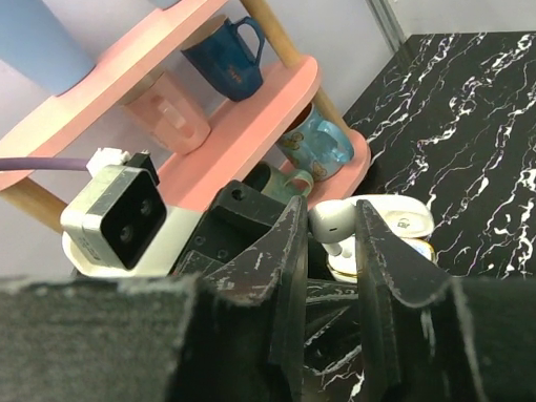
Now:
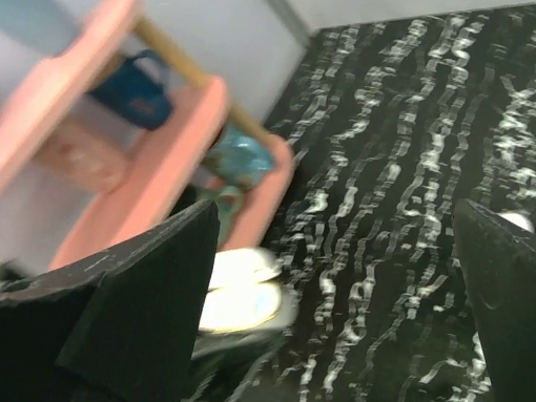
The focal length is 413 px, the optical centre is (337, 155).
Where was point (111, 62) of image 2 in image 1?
[215, 22]
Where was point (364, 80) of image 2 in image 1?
[460, 89]
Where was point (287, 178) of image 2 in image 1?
[360, 176]
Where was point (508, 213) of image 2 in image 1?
out of view
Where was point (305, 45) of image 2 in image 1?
[396, 49]
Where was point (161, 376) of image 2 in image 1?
on the gripper
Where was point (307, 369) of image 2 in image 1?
[358, 381]
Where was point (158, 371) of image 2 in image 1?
on the gripper
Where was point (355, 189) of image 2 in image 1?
[434, 196]
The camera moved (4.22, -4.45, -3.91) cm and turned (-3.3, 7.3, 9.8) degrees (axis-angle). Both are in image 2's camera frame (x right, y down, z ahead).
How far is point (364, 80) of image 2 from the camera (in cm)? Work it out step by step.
In image 1: (460, 89)
Lens distortion: small
With the camera's turn undone = (460, 89) rotated by (3.3, -7.3, -9.8) degrees = (391, 51)
Disparity in y = 51 − 80 = -29 px
Pixels from centre = 51 − 155 = -104 px
Depth = (focal length × move down − pixels from centre × move ahead) ÷ disparity = (413 × (-4.45) − (-104) × (-3.91)) ÷ (-29) = (-1837.85 − 406.64) ÷ (-29) = -2244.49 ÷ (-29) = 77.4 cm
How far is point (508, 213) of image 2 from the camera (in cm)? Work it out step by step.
In image 1: out of view, so can't triangulate
Estimated depth ≈ 48.8 cm
